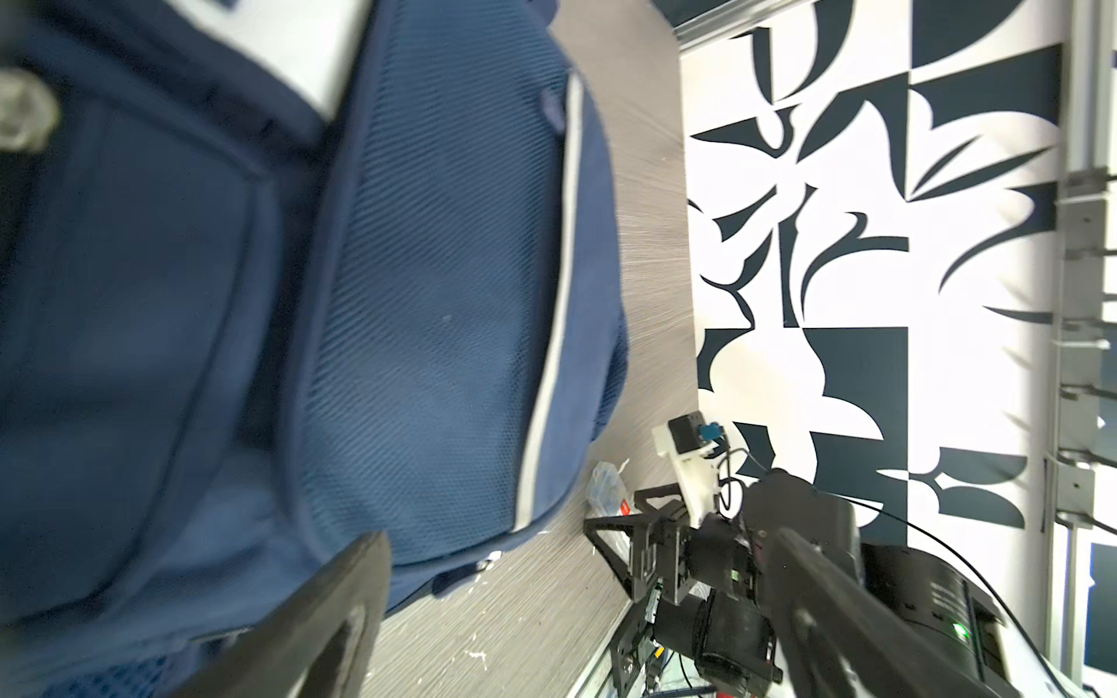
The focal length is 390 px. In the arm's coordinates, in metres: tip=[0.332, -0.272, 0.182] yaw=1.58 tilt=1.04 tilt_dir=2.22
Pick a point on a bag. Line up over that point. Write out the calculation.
Bag: at (393, 303)
Going straight down, the gripper lands at: (396, 503)
Gap right in the picture ≈ -0.005 m
Gap up in the picture ≈ 0.065 m
Picture right, in the arm's axes = (cos(yaw), sin(yaw)) = (cos(1.58), sin(1.58)) = (-0.009, 1.000)
Picture up, in the arm's axes = (-sin(yaw), cos(yaw)) = (-1.000, -0.009)
Move = gap right × picture right + gap up × picture up = -0.005 × (-0.009, 1.000) + 0.065 × (-1.000, -0.009) = (-0.065, -0.006) m
New position = tip + move = (0.332, -0.272) + (-0.065, -0.006) = (0.267, -0.278) m
Length of the move = √((-0.065)² + (-0.006)²) = 0.065 m
Lined up before moving (within 0.02 m)? 0.065 ≥ 0.02, so no
